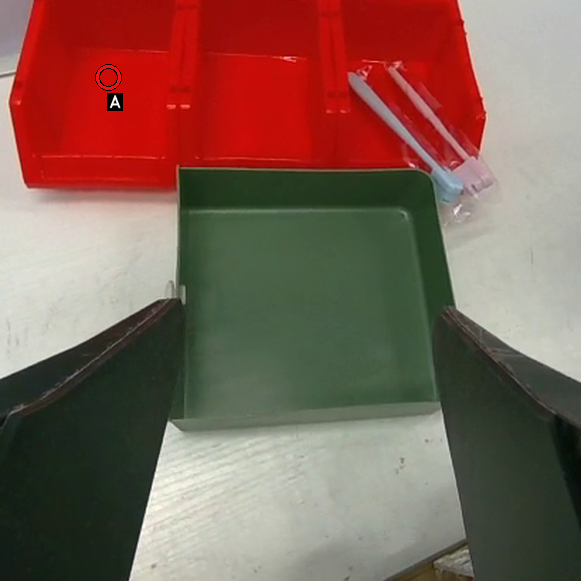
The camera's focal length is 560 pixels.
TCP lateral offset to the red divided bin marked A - 19.8 centimeters left
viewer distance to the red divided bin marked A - 50.7 centimeters
